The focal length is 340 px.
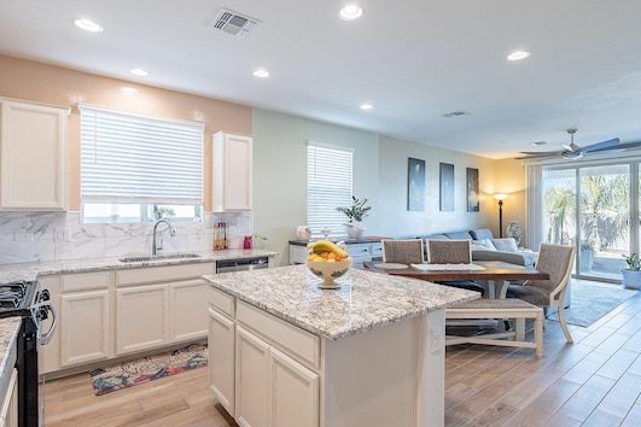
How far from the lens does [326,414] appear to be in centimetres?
144

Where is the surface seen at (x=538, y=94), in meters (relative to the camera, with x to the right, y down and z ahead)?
(2.46, -1.34, 3.88)

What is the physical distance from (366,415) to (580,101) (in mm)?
4443

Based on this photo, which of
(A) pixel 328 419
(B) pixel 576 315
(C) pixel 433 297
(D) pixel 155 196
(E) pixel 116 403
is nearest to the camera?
(A) pixel 328 419

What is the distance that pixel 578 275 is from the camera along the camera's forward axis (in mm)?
7106

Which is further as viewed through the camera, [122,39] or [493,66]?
[493,66]

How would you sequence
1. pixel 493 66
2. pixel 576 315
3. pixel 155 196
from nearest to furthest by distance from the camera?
pixel 493 66
pixel 155 196
pixel 576 315

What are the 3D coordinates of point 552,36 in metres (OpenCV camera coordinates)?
(1.76, -1.34, 2.61)

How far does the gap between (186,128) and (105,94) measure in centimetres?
83

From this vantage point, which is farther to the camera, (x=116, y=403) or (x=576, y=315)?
(x=576, y=315)

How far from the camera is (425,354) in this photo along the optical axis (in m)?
1.73

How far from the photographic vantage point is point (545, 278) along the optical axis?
344 cm

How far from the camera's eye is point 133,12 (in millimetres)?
2328

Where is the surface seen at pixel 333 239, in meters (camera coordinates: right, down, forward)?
(0.20, 0.39, 5.19)

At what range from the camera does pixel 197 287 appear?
3.39 meters

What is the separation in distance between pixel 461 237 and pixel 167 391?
581 centimetres

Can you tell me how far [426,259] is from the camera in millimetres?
4592

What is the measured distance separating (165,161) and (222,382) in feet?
8.33

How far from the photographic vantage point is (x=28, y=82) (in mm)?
3043

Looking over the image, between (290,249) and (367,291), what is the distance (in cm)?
281

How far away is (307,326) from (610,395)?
2.67m

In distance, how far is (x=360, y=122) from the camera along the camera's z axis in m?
5.18
